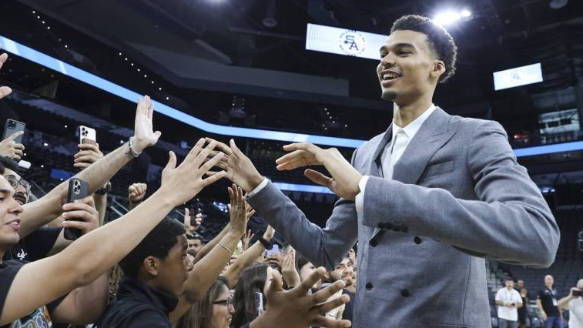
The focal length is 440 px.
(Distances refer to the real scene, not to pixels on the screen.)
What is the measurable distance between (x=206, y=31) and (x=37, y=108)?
7.67m

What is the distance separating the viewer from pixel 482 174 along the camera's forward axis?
4.17 feet

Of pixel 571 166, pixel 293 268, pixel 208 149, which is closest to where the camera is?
pixel 208 149

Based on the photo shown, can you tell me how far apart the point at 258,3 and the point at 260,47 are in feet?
12.2

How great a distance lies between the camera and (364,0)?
54.7ft

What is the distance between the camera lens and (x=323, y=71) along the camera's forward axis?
2169 centimetres

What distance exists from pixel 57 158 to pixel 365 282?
636 inches

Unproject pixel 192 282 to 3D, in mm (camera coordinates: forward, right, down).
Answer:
(2727, -613, 734)

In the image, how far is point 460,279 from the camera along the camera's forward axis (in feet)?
4.29

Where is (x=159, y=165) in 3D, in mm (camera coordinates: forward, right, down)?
(21945, -6573, 57)

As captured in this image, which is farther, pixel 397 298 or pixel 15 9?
pixel 15 9

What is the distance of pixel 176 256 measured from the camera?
7.69 ft

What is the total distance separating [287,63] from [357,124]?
4.77m

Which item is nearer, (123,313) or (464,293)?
(464,293)

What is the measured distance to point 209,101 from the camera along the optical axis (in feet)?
69.5

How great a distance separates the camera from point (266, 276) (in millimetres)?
3492

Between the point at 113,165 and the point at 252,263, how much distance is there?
1701mm

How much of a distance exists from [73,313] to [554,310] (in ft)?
30.7

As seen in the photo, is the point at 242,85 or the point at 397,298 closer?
the point at 397,298

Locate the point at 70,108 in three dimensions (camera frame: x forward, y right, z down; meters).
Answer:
(16.29, -8.15, -2.06)

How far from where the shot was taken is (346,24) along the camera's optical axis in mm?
18780

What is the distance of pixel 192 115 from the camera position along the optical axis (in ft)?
64.3

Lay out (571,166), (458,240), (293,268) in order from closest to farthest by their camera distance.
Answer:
1. (458,240)
2. (293,268)
3. (571,166)
